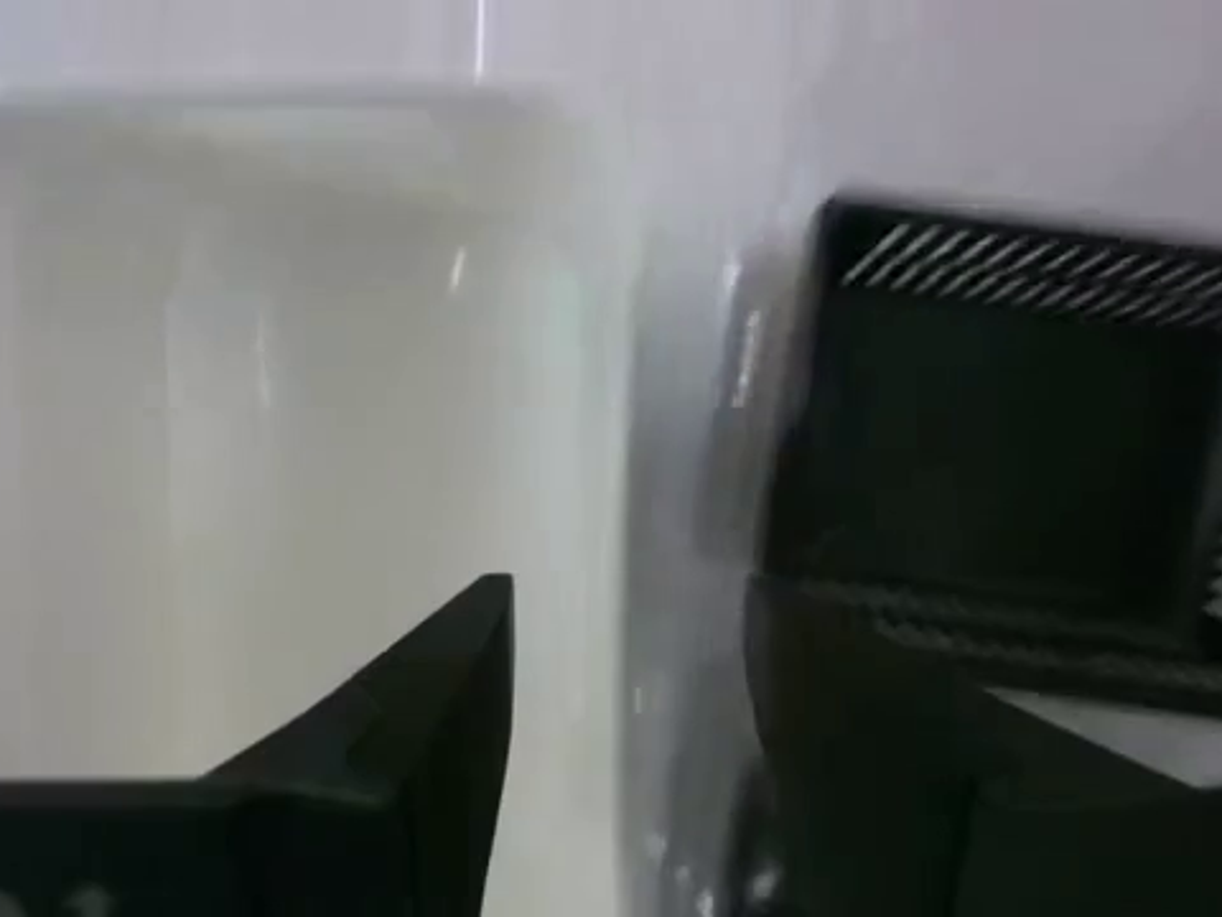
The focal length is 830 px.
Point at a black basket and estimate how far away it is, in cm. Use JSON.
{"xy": [1067, 492], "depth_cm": 25.4}
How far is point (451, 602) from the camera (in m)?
0.096
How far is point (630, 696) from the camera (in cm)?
26.9
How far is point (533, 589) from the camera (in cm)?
26.6
